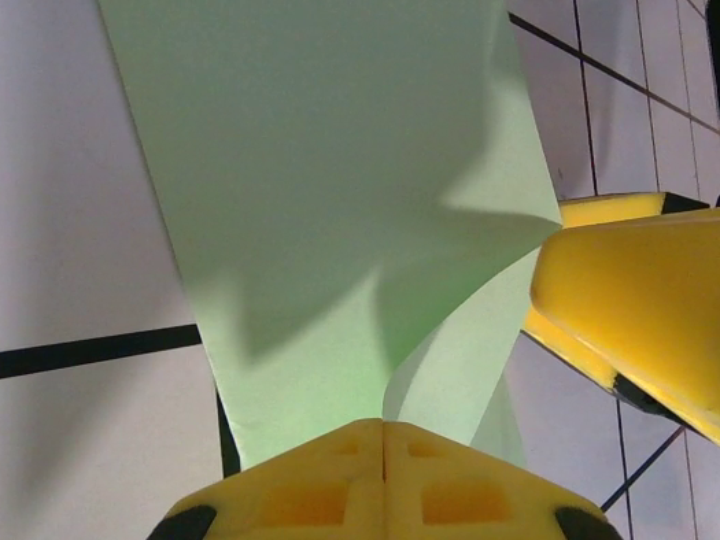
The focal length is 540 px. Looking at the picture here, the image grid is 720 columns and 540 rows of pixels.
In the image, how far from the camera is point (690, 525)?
0.313 m

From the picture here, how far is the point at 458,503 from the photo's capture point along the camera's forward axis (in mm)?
74

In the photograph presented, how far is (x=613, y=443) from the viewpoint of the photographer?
24.1cm

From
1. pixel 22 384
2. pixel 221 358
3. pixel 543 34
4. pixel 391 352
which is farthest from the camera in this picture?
pixel 543 34

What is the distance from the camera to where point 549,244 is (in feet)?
0.325

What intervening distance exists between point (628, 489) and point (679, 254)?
0.209m

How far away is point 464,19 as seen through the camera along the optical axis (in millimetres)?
178

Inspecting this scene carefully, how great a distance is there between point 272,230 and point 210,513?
0.214ft

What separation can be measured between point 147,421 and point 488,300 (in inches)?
4.08

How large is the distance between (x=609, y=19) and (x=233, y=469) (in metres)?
0.292

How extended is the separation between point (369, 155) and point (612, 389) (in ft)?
0.325

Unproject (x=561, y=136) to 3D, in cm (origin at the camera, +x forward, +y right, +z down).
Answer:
(22.6, 8.5, -5.7)

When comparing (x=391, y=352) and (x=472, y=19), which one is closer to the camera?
(x=391, y=352)

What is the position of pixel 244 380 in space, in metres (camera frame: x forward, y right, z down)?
(0.111, -0.023, 0.022)

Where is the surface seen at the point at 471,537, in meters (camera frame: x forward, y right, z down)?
(0.060, 0.012, 0.029)

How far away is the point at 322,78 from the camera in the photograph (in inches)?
5.16

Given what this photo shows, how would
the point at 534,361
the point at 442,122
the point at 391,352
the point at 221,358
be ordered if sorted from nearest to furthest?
the point at 221,358
the point at 391,352
the point at 442,122
the point at 534,361

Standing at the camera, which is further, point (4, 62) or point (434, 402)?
point (434, 402)

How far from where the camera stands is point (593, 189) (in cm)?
24.6

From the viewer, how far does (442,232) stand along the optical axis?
0.521 feet

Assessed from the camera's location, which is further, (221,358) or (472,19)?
(472,19)

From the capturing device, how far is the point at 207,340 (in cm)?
10.5
